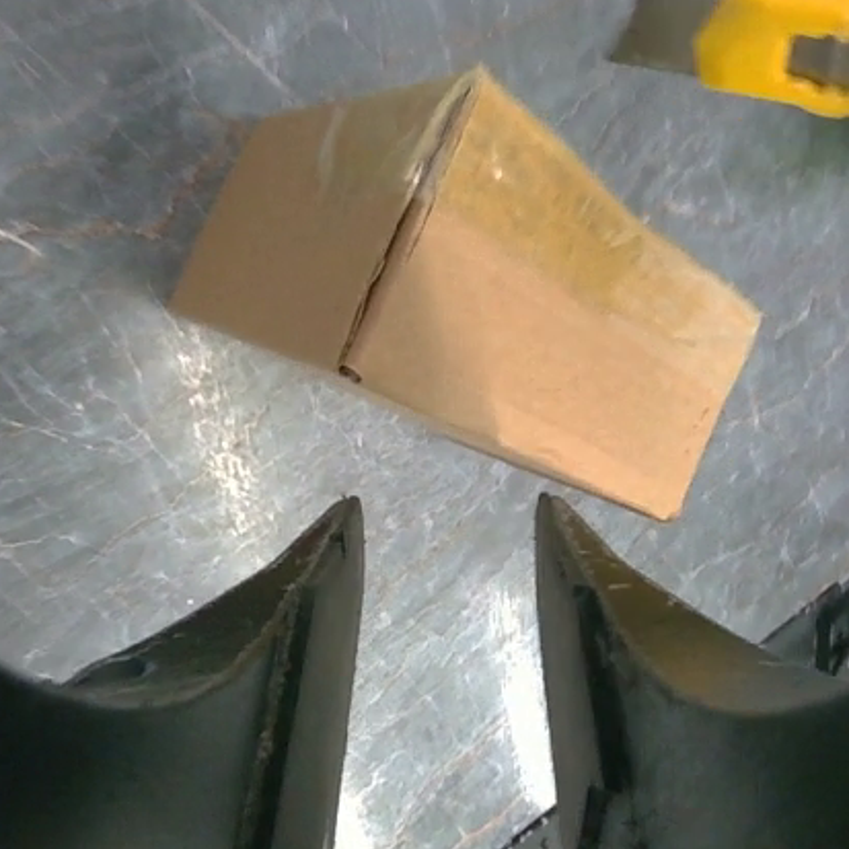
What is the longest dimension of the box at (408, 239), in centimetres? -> Roughly 14.4 centimetres at its longest.
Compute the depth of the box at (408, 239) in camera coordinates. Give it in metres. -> Looks like 0.146 metres.
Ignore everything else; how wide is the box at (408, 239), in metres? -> That'd be about 0.062 metres.
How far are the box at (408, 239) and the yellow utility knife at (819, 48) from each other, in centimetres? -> approx 8.4 centimetres
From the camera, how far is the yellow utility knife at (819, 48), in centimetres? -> Somewhere near 14.8 centimetres.
